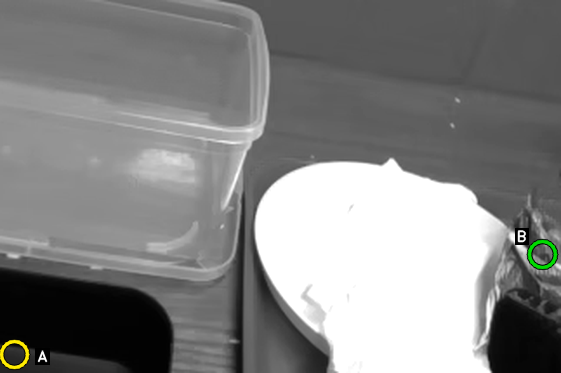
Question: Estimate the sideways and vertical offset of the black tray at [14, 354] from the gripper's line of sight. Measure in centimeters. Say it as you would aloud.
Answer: left by ten centimetres, then down by fourteen centimetres

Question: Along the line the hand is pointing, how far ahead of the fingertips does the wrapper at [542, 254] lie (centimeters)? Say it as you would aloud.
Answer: nineteen centimetres

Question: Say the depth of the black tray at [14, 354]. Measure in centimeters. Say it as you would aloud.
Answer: twenty-six centimetres

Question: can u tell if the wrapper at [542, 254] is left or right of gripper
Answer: right

